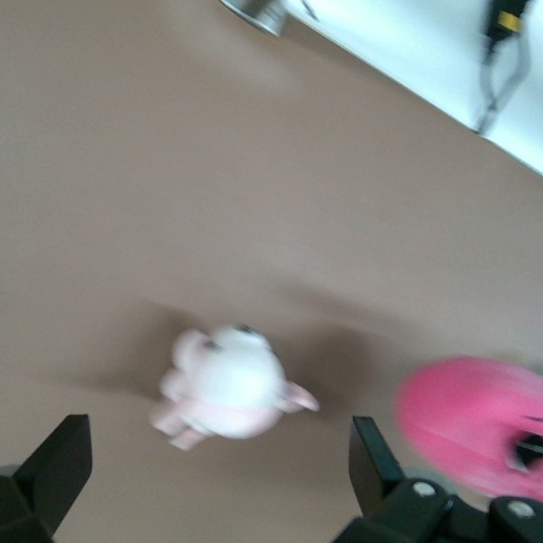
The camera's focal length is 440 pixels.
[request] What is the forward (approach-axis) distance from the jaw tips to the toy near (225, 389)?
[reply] 24.5 cm
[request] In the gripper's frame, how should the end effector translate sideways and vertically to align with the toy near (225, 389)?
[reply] Left 1.1 cm; down 6.7 cm
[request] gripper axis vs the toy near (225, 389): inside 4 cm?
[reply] No
